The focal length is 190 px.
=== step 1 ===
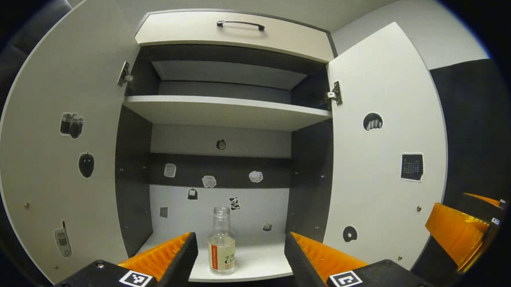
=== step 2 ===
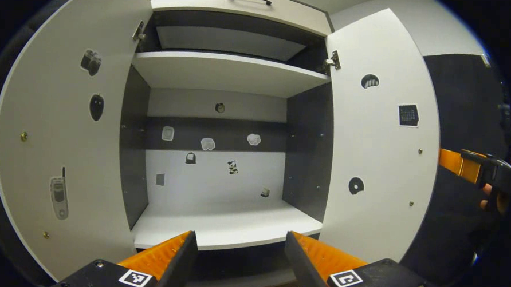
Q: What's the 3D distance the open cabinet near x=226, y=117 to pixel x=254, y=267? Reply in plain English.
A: About 54.4 centimeters apart.
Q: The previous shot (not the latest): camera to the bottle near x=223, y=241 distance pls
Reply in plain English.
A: That's 32.1 centimeters.
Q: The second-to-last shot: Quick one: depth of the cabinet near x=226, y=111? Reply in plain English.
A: Approximately 42.8 centimeters.
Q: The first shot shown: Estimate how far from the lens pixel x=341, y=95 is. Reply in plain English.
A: 36.3 centimeters or so.
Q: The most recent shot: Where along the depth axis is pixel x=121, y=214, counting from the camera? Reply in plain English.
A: Its depth is about 25.2 centimeters.
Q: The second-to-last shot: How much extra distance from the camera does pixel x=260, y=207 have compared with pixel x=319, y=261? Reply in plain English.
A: It's 49.6 centimeters farther away.
